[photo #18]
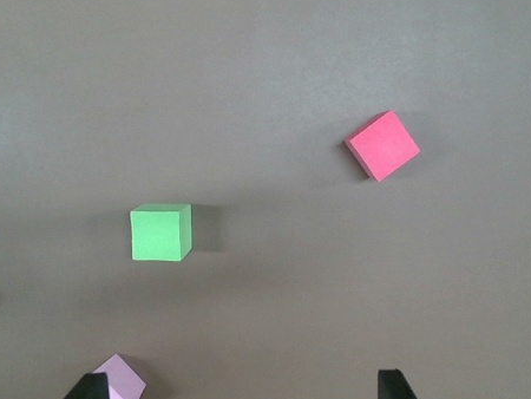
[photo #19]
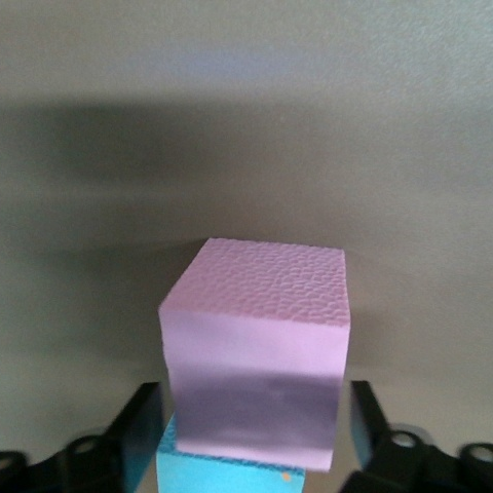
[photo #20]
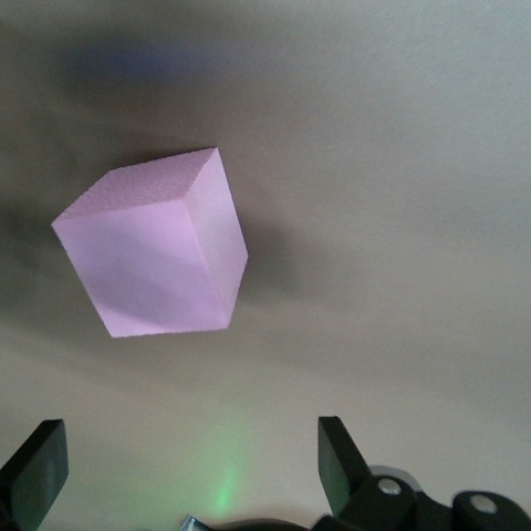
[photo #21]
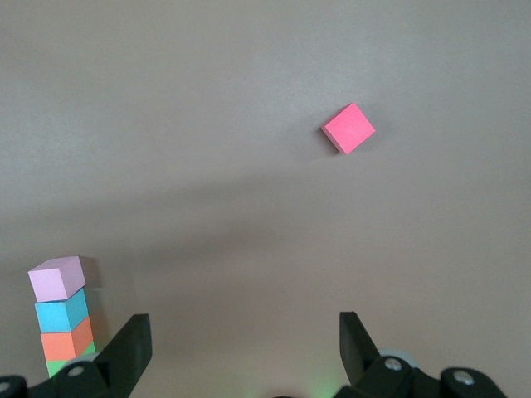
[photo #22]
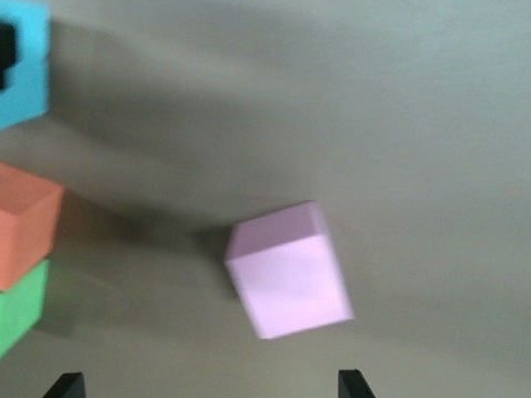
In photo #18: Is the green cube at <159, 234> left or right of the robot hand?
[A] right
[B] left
B

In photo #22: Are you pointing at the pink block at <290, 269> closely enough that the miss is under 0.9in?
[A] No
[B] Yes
A

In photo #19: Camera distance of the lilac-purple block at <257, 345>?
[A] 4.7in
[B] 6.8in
A

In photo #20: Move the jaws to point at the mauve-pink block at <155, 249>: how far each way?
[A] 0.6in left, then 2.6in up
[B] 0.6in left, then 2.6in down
A

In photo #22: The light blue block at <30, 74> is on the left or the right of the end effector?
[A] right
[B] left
B

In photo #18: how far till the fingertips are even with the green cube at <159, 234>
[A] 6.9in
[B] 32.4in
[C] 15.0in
C

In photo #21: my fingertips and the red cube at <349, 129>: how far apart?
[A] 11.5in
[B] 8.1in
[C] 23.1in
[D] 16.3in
D

